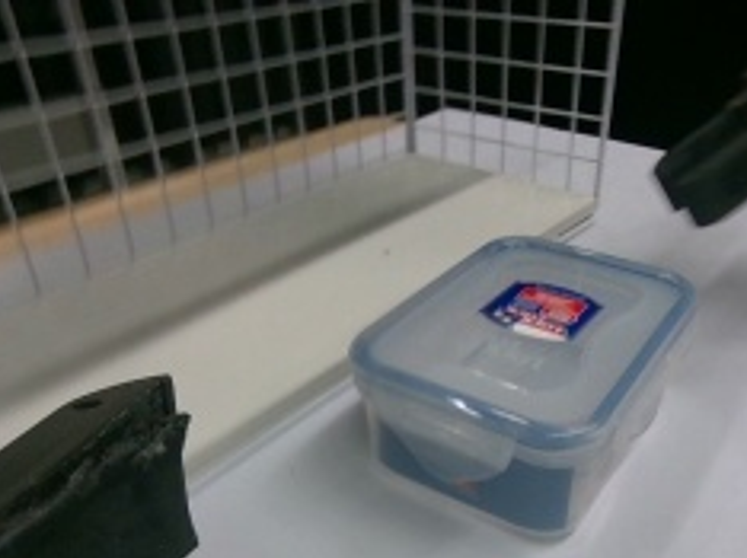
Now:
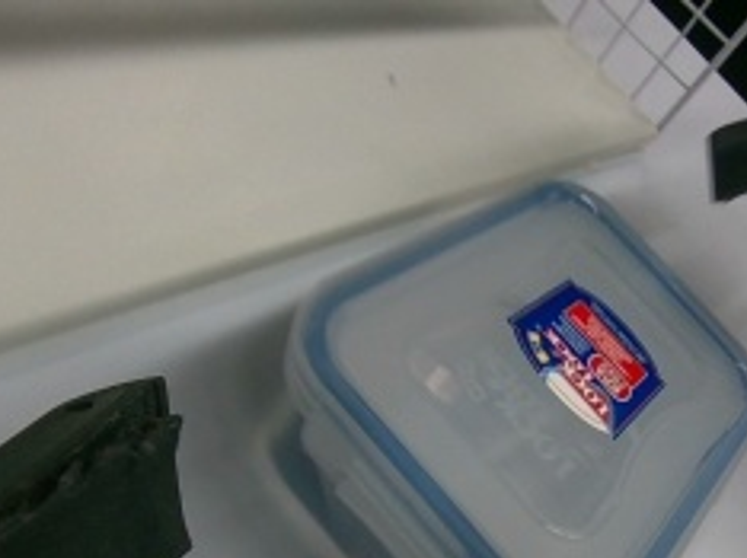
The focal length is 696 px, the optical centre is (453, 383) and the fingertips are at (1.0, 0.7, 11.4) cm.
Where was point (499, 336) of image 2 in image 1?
[475, 320]
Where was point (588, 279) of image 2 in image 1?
[531, 276]
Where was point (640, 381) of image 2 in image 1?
[583, 309]
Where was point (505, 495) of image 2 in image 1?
[502, 385]
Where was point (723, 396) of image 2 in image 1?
[658, 298]
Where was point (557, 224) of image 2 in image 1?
[502, 260]
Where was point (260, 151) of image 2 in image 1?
[317, 319]
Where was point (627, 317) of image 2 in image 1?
[565, 284]
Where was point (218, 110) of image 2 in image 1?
[285, 310]
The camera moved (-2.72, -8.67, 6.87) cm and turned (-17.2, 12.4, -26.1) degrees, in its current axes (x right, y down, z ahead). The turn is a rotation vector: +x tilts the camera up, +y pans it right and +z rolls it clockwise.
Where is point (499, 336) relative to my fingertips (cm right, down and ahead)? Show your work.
Same point in image 1: (475, 320)
Lens distortion: small
With the camera's turn undone = (475, 320) rotated by (17.2, -12.4, 26.1) degrees = (401, 84)
Disparity in y = 84 - 336 = -252 px
Pixels from centre = 84 - 383 = -299 px
Depth = (focal length * move down - pixels from centre * move ahead) / disparity = (696 * (-8.67) - (-299) * 6.87) / (-252) = (-6034.32 - (-2054.13)) / (-252) = -3980.19 / (-252) = 15.8 cm
Right of the camera = (x - centre x) * depth / focal length = (499 - 453) * 15.8 / 696 = 1.0 cm
Down from the camera = (y - centre y) * depth / focal length = (336 - 383) * 15.8 / 696 = -1.1 cm
Offset = (right, down, depth) - fingertips = (1.0, -1.1, 15.8) - (1.0, 0.7, 11.4) = (0.0, -1.8, 4.4) cm
If I closed now, would that point be between the fingertips? no
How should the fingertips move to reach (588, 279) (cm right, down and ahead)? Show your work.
Same point in image 1: (531, 276)
Lens distortion: small
With the camera's turn undone = (531, 276) rotated by (17.2, -12.4, 26.1) degrees = (477, 69)
Disparity in y = 69 - 279 = -210 px
Pixels from centre = 69 - 383 = -314 px
Depth = (focal length * move down - pixels from centre * move ahead) / disparity = (696 * (-8.67) - (-314) * 6.87) / (-210) = (-6034.32 - (-2157.18)) / (-210) = -3877.14 / (-210) = 18.5 cm
Right of the camera = (x - centre x) * depth / focal length = (588 - 453) * 18.5 / 696 = 3.6 cm
Down from the camera = (y - centre y) * depth / focal length = (279 - 383) * 18.5 / 696 = -2.8 cm
Offset = (right, down, depth) - fingertips = (3.6, -2.8, 18.5) - (1.0, 0.7, 11.4) = (2.6, -3.5, 7.1) cm
If I closed now, would that point be between the fingertips? no
